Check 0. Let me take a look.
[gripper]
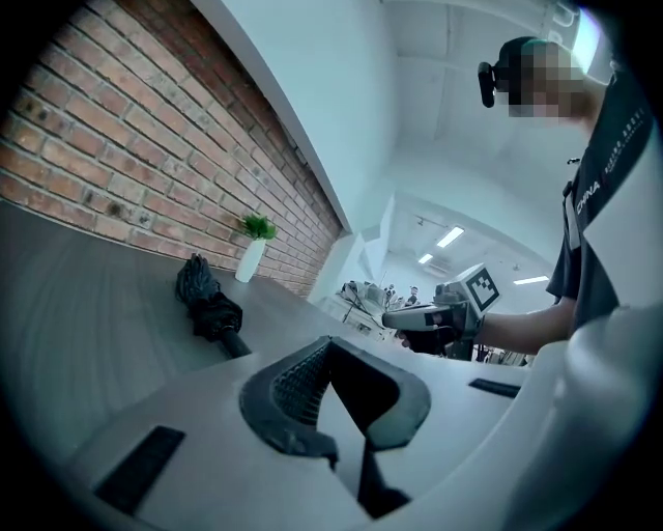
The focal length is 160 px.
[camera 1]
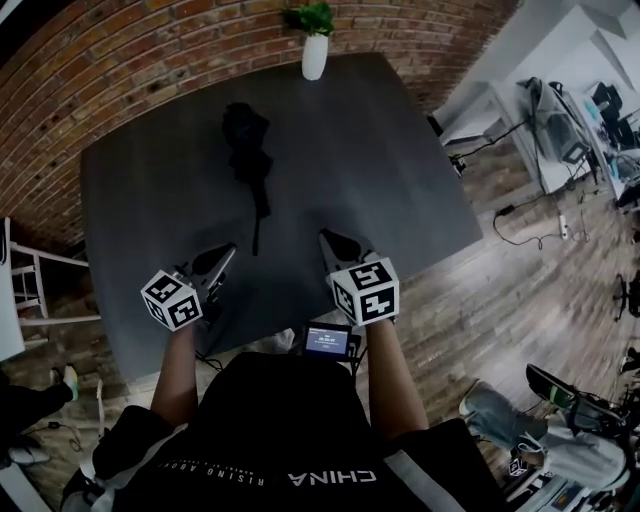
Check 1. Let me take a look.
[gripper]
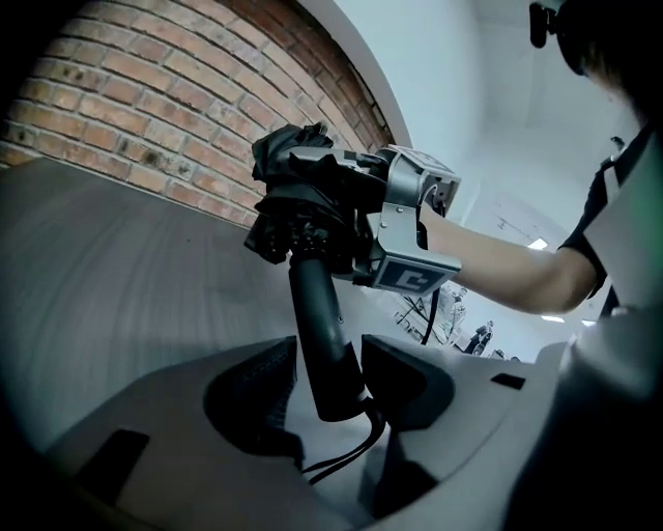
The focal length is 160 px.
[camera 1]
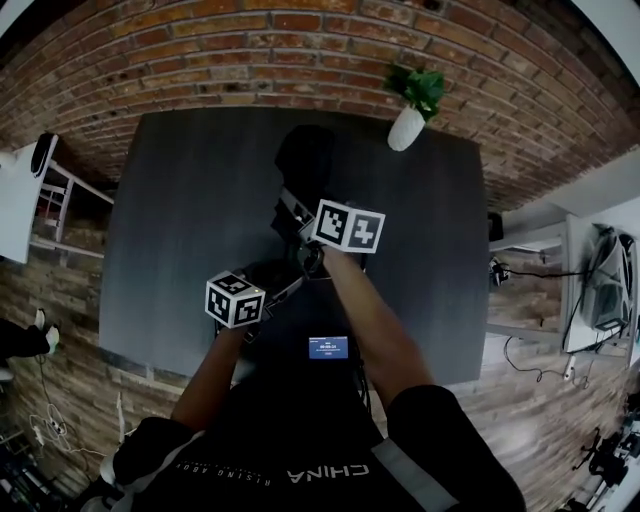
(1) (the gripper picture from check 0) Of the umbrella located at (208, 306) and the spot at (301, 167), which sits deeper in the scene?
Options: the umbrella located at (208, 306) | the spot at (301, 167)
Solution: the spot at (301, 167)
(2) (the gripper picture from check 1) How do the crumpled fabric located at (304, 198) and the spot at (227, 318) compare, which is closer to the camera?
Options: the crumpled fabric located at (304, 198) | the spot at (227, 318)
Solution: the crumpled fabric located at (304, 198)
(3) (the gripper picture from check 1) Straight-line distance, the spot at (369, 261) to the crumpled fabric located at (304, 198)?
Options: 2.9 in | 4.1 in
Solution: 2.9 in
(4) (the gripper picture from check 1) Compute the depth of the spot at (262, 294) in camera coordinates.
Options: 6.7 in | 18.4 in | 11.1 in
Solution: 11.1 in
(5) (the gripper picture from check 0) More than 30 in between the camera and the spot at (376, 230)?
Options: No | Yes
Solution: Yes
